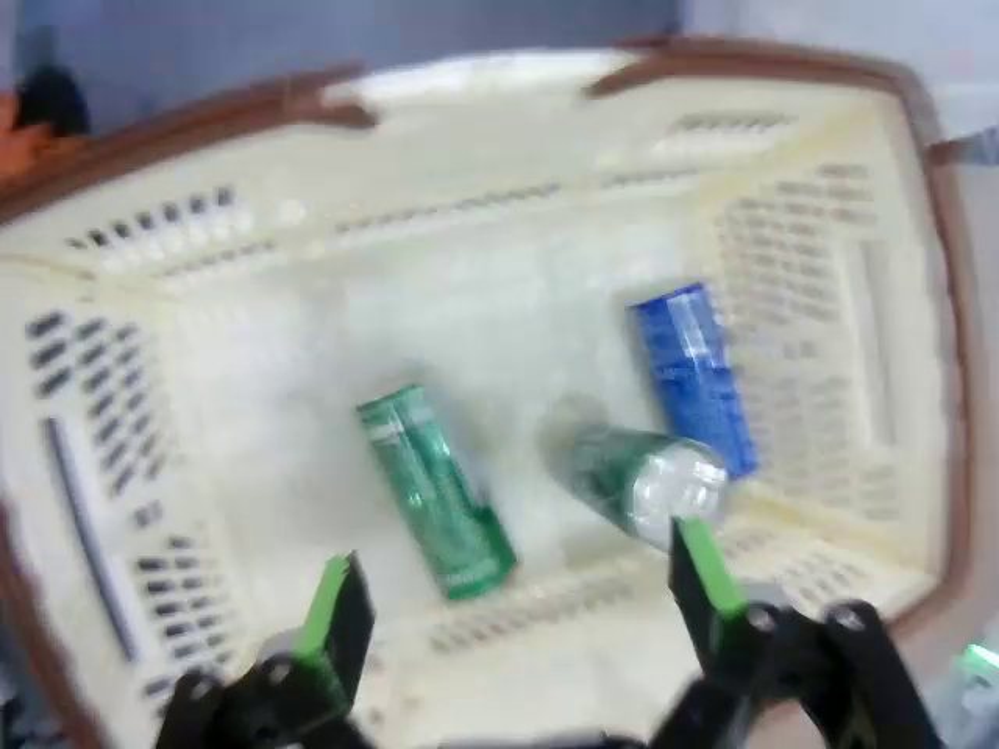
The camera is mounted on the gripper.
[request] Would the green can at (434, 492) make it through a 3 cm-wide passage?
[reply] No
[request] Give me the depth of the basket at (188, 314).
[reply] 30.6 cm
